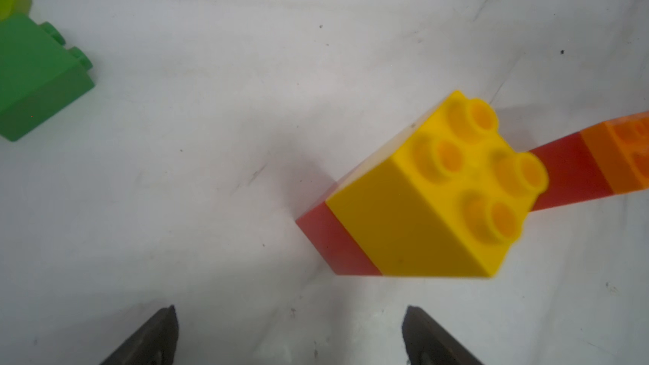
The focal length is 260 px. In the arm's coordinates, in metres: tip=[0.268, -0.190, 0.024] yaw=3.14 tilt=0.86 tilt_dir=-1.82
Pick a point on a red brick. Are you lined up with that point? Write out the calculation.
Red brick: pixel (345, 246)
Going straight down, the gripper lands at: (282, 318)
Gap right in the picture ~ 0.015 m
Gap up in the picture ~ 0.025 m
Picture right, in the arm's axes = (cos(yaw), sin(yaw)) = (cos(3.14), sin(3.14)) = (-1.000, 0.002)
Picture up, in the arm's axes = (-sin(yaw), cos(yaw)) = (-0.002, -1.000)
Move = gap right * picture right + gap up * picture up = 0.015 * (-1.000, 0.002) + 0.025 * (-0.002, -1.000) = (-0.015, -0.025) m
New position = tip + move = (0.268, -0.190) + (-0.015, -0.025) = (0.253, -0.215) m
Length of the move = sqrt((-0.015)**2 + (-0.025)**2) = 0.029 m
Lined up (within 0.02 m)? 0.029 >= 0.02, so no
